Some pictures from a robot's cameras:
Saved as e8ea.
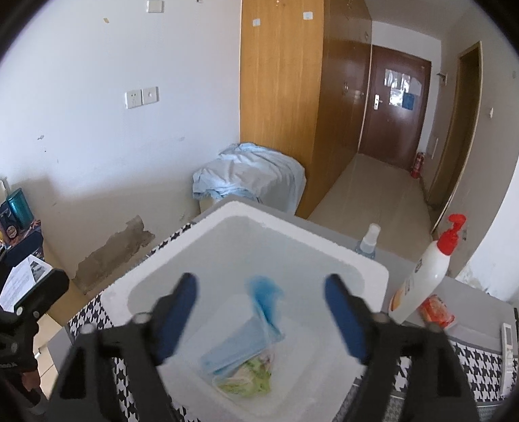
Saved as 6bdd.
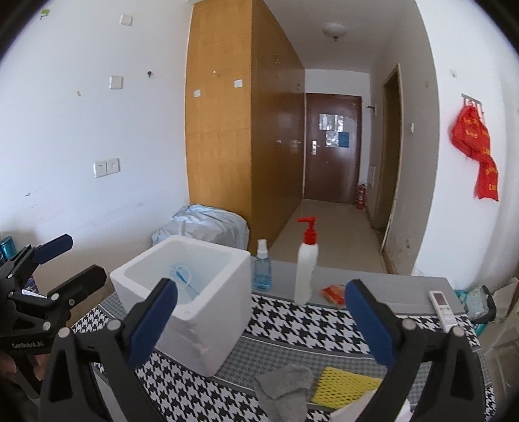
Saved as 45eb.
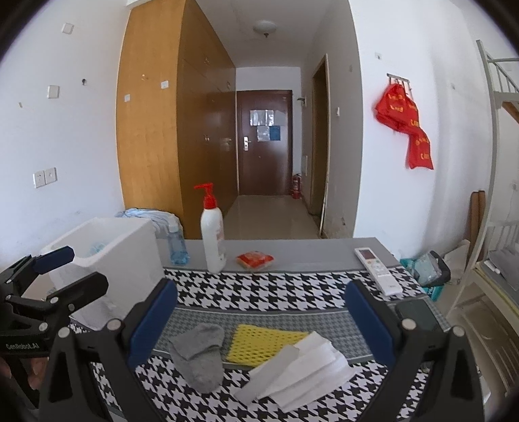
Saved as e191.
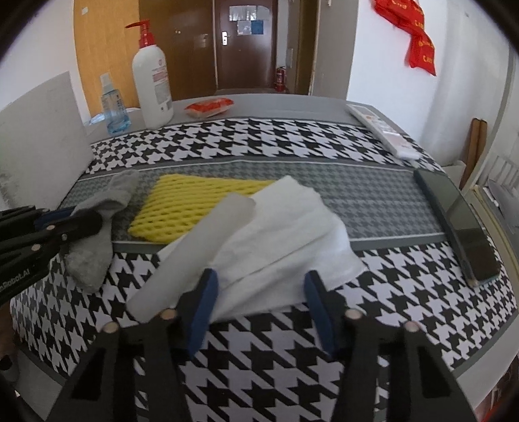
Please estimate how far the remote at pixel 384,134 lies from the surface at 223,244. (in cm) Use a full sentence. Taking depth into account, the remote at pixel 384,134 and the surface at 223,244 are 28.0 cm apart.
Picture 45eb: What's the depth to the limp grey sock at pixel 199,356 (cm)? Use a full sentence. The limp grey sock at pixel 199,356 is at a depth of 23.7 cm.
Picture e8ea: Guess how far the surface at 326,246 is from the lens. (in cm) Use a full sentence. Judging by eye, the surface at 326,246 is 17.8 cm from the camera.
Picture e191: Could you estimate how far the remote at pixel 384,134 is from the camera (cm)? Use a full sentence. The z-distance from the camera to the remote at pixel 384,134 is 25.5 cm.
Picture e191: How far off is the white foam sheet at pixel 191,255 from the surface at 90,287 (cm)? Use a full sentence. The direct distance between the surface at 90,287 and the white foam sheet at pixel 191,255 works out to 8.8 cm.
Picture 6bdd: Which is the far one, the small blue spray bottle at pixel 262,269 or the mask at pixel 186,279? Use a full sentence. Given the small blue spray bottle at pixel 262,269 and the mask at pixel 186,279, the farther one from the lens is the small blue spray bottle.
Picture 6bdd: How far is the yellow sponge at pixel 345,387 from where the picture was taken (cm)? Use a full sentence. The picture puts the yellow sponge at pixel 345,387 at a depth of 21.2 cm.
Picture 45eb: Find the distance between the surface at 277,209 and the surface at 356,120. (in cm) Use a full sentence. The distance from the surface at 277,209 to the surface at 356,120 is 210.1 cm.
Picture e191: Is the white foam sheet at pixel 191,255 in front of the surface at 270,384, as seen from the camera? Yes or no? no
